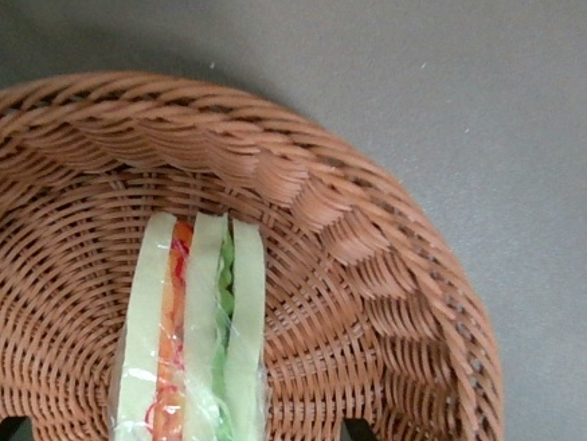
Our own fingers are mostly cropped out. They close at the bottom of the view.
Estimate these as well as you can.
What's the along-axis gap between the gripper tips and the sandwich @ (x=192, y=406)?
Answer:
0.009 metres.
how far should the hand go to the side and up or down to be in front of the sandwich @ (x=192, y=406)
Answer:
0.000 metres right / 0.002 metres up.
